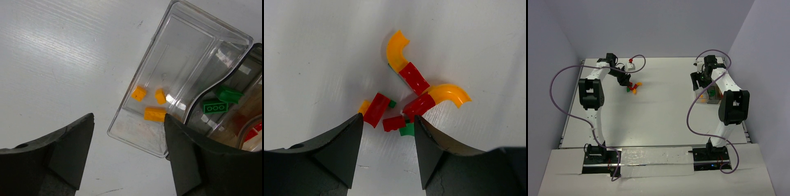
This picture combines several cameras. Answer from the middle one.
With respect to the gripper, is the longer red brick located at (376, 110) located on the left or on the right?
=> I'm going with left.
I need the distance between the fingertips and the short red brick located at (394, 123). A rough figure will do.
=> About 3 cm.
